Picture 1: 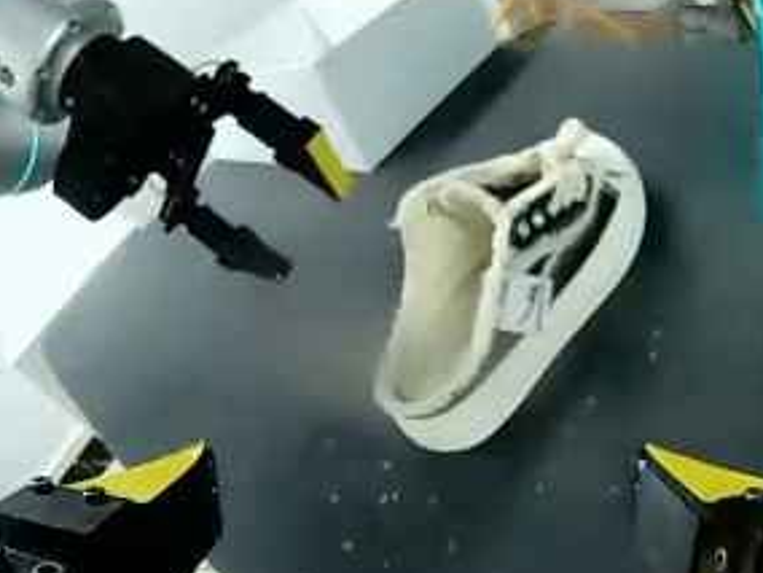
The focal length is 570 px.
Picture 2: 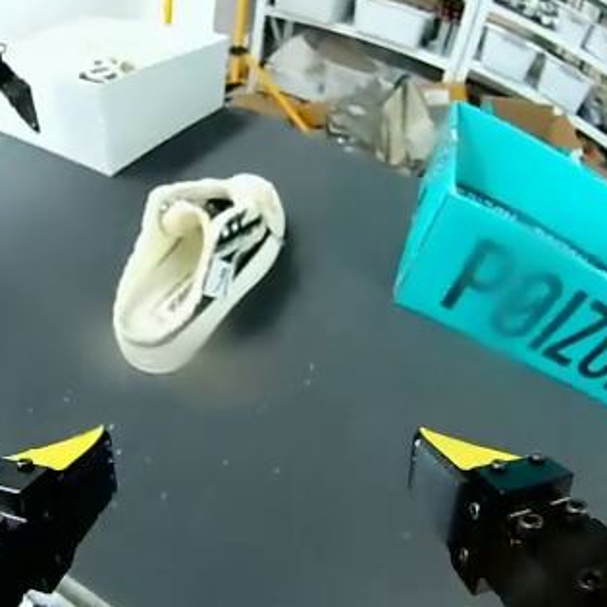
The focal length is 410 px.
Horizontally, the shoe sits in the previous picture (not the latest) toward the right.
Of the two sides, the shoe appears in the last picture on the left.
